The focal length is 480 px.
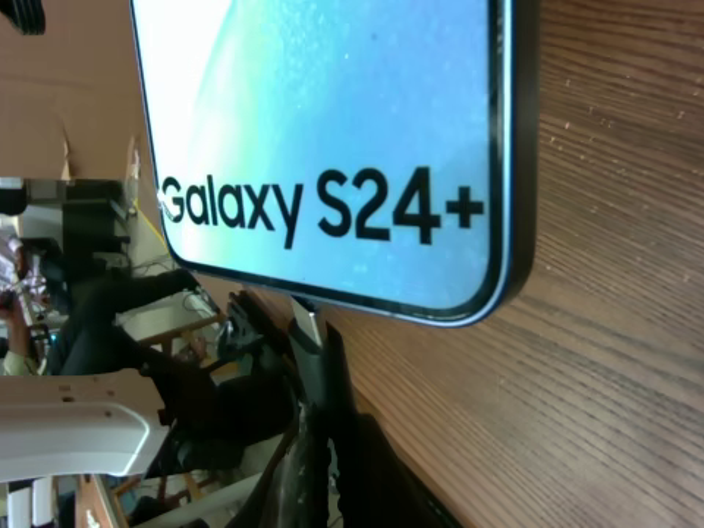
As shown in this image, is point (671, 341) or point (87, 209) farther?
point (87, 209)

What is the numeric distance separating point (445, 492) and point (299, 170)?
0.346 meters

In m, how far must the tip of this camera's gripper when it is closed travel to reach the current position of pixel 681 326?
0.208

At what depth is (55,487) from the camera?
1582mm

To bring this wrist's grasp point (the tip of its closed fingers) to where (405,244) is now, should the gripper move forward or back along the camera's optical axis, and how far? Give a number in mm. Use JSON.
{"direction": "back", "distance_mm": 26}

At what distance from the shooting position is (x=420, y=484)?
1.238ft

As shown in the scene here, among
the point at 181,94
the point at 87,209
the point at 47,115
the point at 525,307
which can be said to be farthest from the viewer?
the point at 87,209

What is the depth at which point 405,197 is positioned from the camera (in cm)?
6.7

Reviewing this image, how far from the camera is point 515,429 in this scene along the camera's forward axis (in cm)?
30.5

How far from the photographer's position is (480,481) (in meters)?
0.331

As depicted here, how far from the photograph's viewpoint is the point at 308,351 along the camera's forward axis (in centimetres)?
9.2

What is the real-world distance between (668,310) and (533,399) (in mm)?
97

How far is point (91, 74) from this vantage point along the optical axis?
0.713 metres

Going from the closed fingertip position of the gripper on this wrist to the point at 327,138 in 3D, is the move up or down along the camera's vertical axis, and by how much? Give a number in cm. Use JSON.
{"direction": "up", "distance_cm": 5.4}

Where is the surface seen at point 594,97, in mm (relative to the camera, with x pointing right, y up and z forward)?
(126, 87, 247)

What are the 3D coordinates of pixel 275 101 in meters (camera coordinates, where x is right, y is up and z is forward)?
(-0.013, 0.026, 0.077)

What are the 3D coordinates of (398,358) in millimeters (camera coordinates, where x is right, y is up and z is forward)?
(37, -76, 382)

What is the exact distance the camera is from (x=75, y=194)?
3.497 m

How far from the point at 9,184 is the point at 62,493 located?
3.586 ft

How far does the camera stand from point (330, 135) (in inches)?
2.83

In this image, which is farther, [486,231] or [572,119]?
[572,119]

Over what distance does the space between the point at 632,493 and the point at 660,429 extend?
0.138 ft

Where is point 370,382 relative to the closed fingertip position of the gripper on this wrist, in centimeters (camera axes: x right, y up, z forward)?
(1.7, -6.7, 31.5)

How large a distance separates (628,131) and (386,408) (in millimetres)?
271

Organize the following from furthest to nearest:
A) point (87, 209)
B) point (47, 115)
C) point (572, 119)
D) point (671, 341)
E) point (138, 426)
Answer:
point (87, 209) > point (47, 115) > point (138, 426) > point (572, 119) > point (671, 341)

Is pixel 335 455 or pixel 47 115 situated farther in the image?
pixel 47 115

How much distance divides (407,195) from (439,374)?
30.3cm
